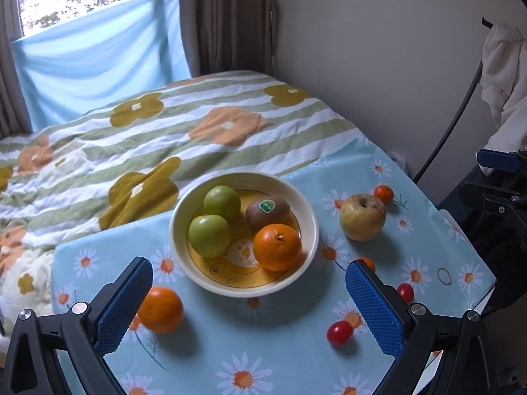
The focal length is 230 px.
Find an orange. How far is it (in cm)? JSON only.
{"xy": [277, 246], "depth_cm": 25.6}
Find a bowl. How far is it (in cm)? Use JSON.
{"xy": [310, 208], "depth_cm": 31.6}
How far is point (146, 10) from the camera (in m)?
0.916
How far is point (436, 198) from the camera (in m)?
0.716
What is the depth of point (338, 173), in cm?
41.7
